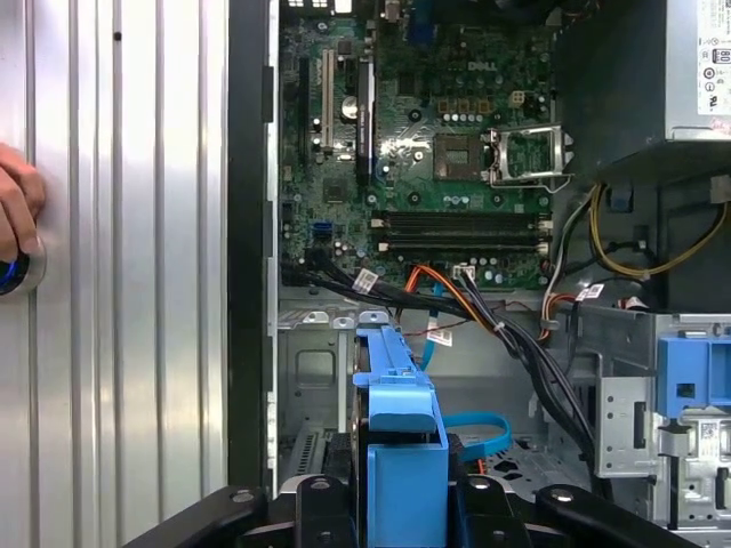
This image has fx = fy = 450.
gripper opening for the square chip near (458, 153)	4.1 centimeters.
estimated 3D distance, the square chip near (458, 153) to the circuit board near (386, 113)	7.4 centimeters.
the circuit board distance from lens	40.8 centimeters.
